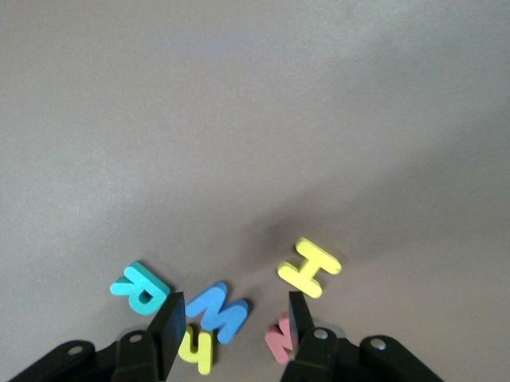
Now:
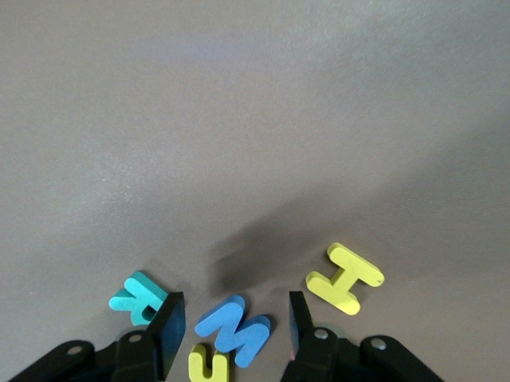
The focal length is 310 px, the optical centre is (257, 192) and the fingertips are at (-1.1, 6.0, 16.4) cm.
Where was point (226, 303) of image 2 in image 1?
[211, 288]
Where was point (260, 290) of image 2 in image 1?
[239, 276]
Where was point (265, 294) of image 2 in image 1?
[243, 279]
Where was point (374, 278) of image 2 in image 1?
[333, 267]
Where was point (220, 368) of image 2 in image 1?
[205, 345]
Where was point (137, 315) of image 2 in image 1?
[134, 299]
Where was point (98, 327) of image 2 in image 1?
[98, 310]
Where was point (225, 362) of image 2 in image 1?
[209, 339]
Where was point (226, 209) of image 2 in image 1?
[213, 209]
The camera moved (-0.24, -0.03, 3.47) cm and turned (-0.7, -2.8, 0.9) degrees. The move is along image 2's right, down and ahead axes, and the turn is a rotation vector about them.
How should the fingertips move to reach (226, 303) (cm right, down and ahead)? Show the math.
In image 1: (211, 288)
Lens distortion: small
Without the rotation = (211, 288) rotated by (0.7, 2.8, -0.9) degrees = (228, 284)
Parallax in y = 284 - 303 = -19 px
Pixels from centre = 284 - 192 = 92 px
Depth = (focal length · move down - pixels from centre · move ahead) / parallax = (310 · (-0.03) - 92 · 3.47) / (-19) = (-9.3 - 319.24) / (-19) = -328.54 / (-19) = 17.3 cm
Right of the camera = (x - centre x) · depth / focal length = (226 - 257) · 17.3 / 310 = -1.7 cm
Down from the camera = (y - centre y) · depth / focal length = (303 - 192) · 17.3 / 310 = 6.2 cm
From the fingertips = (right, down, depth) - fingertips = (-1.7, 6.2, 17.3) - (-1.1, 6.0, 16.4) = (-0.6, 0.2, 0.9) cm
Would the fingertips close on that exact spot? maybe
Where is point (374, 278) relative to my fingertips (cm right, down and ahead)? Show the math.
In image 1: (333, 267)
Lens distortion: small
Without the rotation = (333, 267) rotated by (0.7, 2.8, -0.9) degrees = (350, 263)
Parallax in x = 350 - 374 = -24 px
Pixels from centre = 350 - 257 = 93 px
Depth = (focal length · move right - pixels from centre · move ahead) / parallax = (310 · (-0.24) - 93 · 3.47) / (-24) = (-74.4 - 322.71) / (-24) = -397.11 / (-24) = 16.5 cm
Right of the camera = (x - centre x) · depth / focal length = (374 - 257) · 16.5 / 310 = 6.2 cm
Down from the camera = (y - centre y) · depth / focal length = (278 - 192) · 16.5 / 310 = 4.6 cm
From the fingertips = (right, down, depth) - fingertips = (6.2, 4.6, 16.5) - (-1.1, 6.0, 16.4) = (7.3, -1.4, 0.1) cm
Would the fingertips close on that exact spot? no
